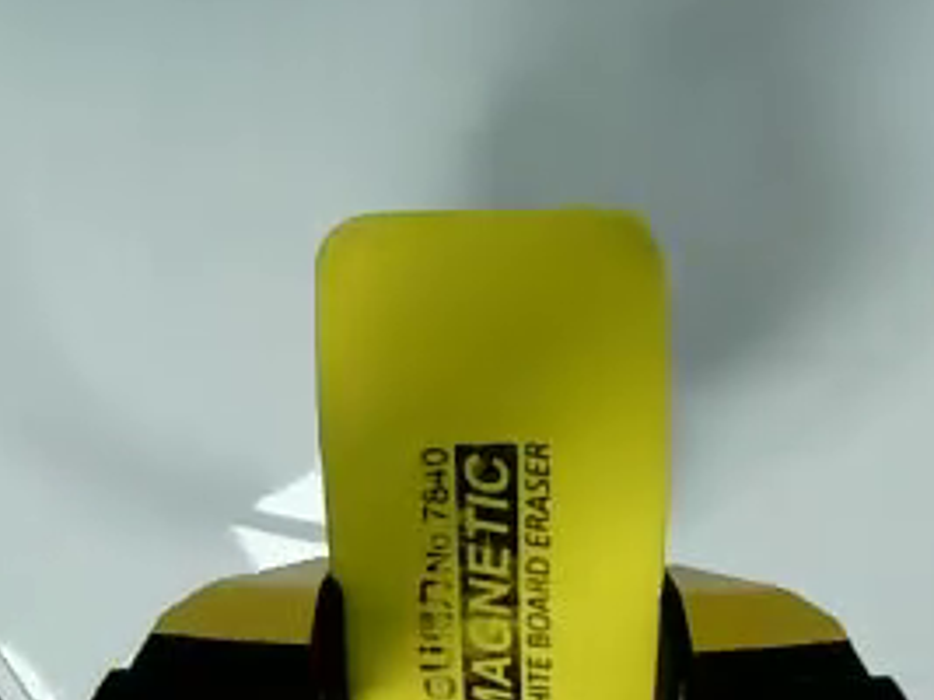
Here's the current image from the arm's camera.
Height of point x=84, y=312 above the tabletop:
0.000 m.
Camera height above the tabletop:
0.184 m.
